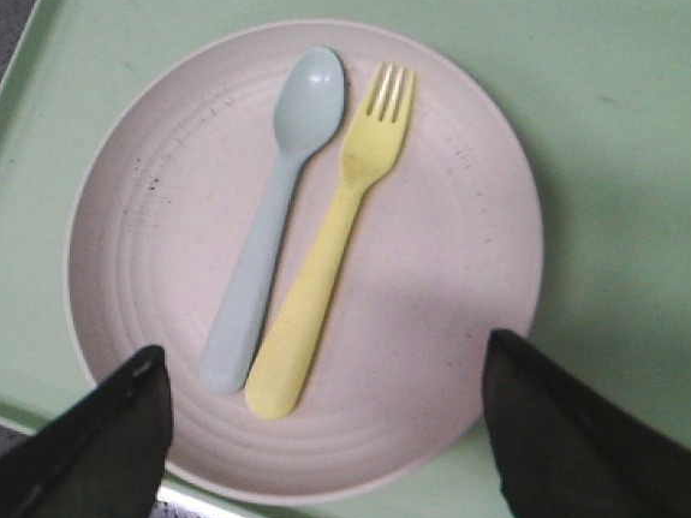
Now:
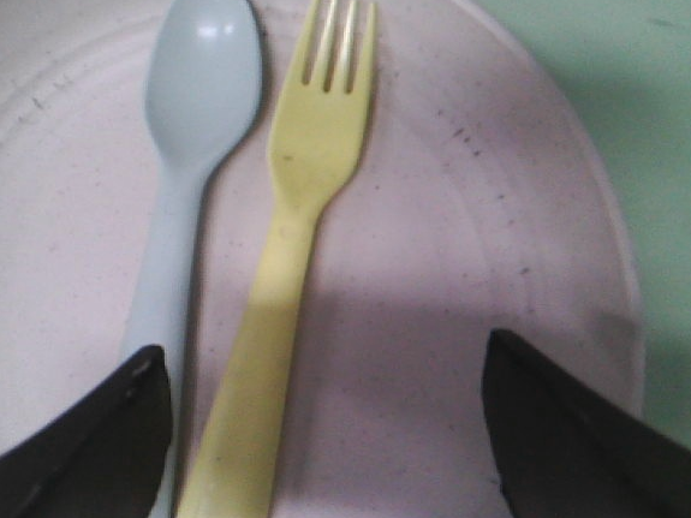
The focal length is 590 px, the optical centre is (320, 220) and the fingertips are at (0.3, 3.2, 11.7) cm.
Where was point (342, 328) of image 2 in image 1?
[371, 261]
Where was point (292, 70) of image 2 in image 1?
[361, 105]
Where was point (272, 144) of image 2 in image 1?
[343, 148]
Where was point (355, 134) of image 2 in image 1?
[394, 147]
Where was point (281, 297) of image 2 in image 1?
[335, 236]
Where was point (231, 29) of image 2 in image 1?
[328, 79]
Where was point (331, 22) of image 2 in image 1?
[387, 80]
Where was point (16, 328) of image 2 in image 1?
[181, 238]
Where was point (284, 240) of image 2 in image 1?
[341, 202]
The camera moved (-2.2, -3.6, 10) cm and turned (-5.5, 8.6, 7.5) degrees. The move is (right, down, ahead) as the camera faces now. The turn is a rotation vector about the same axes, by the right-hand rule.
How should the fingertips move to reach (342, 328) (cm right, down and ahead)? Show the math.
Match in image 1: (371, 261)
Lens distortion: small
Without the rotation = (371, 261) rotated by (5.5, -8.6, -7.5) degrees = (284, 203)
Parallax in y = 203 - 328 = -125 px
Pixels from centre = 203 - 220 = -17 px
Depth = (focal length × move down - pixels from centre × move ahead) / parallax = (590 × (-3.6) - (-17) × 10) / (-125) = (-2124 - (-170)) / (-125) = -1954 / (-125) = 15.6 cm
Right of the camera = (x - centre x) × depth / focal length = (342 - 320) × 15.6 / 590 = 0.6 cm
Down from the camera = (y - centre y) × depth / focal length = (328 - 220) × 15.6 / 590 = 2.9 cm
Offset = (right, down, depth) - fingertips = (0.6, 2.9, 15.6) - (0.3, 3.2, 11.7) = (0.3, -0.3, 3.9) cm
Would the fingertips close on that exact spot? no
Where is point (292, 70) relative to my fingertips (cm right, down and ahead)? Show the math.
Match in image 1: (361, 105)
Lens distortion: small
Without the rotation = (361, 105) rotated by (5.5, -8.6, -7.5) degrees = (253, 46)
Parallax in x = 253 - 292 = -39 px
Pixels from centre = 253 - 320 = -67 px
Depth = (focal length × move right - pixels from centre × move ahead) / parallax = (590 × (-2.2) - (-67) × 10) / (-39) = (-1298 - (-670)) / (-39) = -628 / (-39) = 16.1 cm
Right of the camera = (x - centre x) × depth / focal length = (292 - 320) × 16.1 / 590 = -0.8 cm
Down from the camera = (y - centre y) × depth / focal length = (70 - 220) × 16.1 / 590 = -4.1 cm
Offset = (right, down, depth) - fingertips = (-0.8, -4.1, 16.1) - (0.3, 3.2, 11.7) = (-1.1, -7.3, 4.4) cm
Would the fingertips close on that exact spot? no
